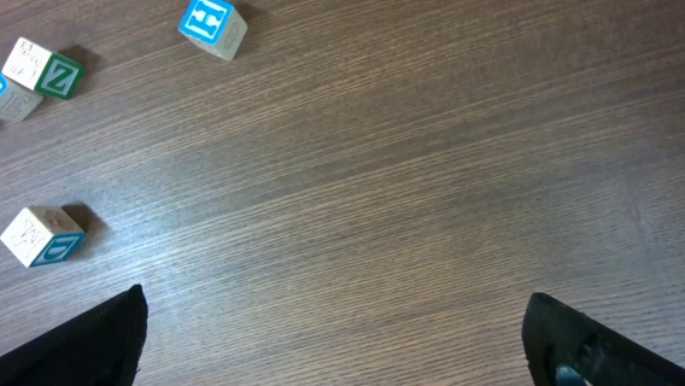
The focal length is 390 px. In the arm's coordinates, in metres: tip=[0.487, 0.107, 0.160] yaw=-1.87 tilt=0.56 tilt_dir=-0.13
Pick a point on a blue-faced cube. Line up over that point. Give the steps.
Blue-faced cube: pixel (214, 28)
Spot straight below the gripper: (362, 250)
Gap right in the picture ~ -0.096 m
Gap up in the picture ~ 0.146 m
Picture right, in the arm's axes = (cos(yaw), sin(yaw)) = (cos(-1.87), sin(-1.87)) = (-0.295, -0.956)
Picture up, in the arm's axes = (-sin(yaw), cos(yaw)) = (0.956, -0.295)
Move = gap right * picture right + gap up * picture up = -0.096 * (-0.295, -0.956) + 0.146 * (0.956, -0.295) = (0.168, 0.049) m
New position = tip + move = (0.487, 0.107) + (0.168, 0.049) = (0.655, 0.156) m
Length of the move = sqrt(0.168**2 + 0.049**2) = 0.175 m
Lined up before the move (within 0.02 m)? 0.175 >= 0.02, so no
